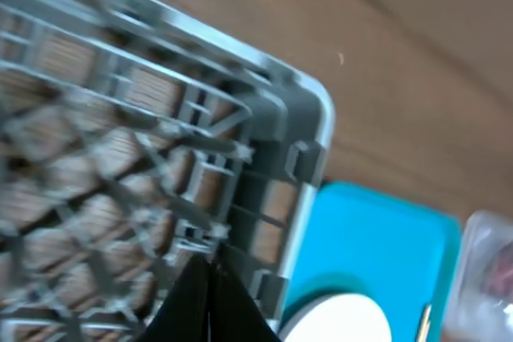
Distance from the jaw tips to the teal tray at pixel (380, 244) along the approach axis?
26.8 centimetres

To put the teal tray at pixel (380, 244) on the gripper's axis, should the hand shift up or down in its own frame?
down

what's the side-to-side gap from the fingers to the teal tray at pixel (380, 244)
right 21.0 centimetres

